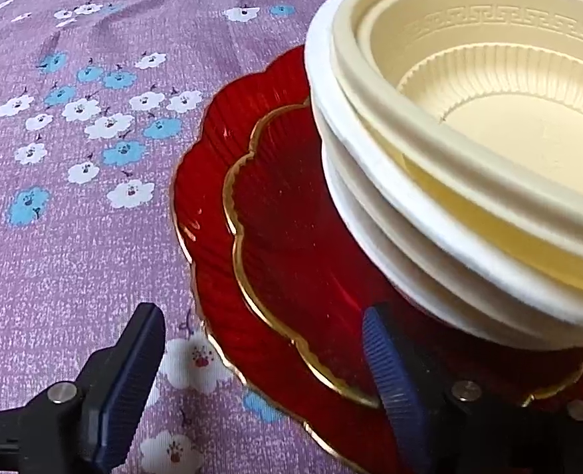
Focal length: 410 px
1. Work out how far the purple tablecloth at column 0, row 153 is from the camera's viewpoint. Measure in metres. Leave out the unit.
0.186
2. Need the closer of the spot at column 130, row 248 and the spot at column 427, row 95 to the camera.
spot at column 427, row 95
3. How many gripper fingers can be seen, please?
Two gripper fingers can be seen.
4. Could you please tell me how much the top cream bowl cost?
Sorry, the photo can't tell me its price.
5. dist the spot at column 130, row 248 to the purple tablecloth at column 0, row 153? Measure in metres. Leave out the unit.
0.114
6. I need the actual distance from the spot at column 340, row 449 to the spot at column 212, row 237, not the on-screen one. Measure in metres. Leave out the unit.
0.069
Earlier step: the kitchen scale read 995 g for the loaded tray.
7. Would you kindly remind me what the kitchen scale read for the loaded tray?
It read 995 g.
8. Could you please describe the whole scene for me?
Two red, scalloped dishes with gold rims sit one on top of the other on a purple cloth with white and blue flowers. A stack of white, cream and yellow bowls rests on them at the right. Two dark gripper fingers reach in from the bottom of the view.
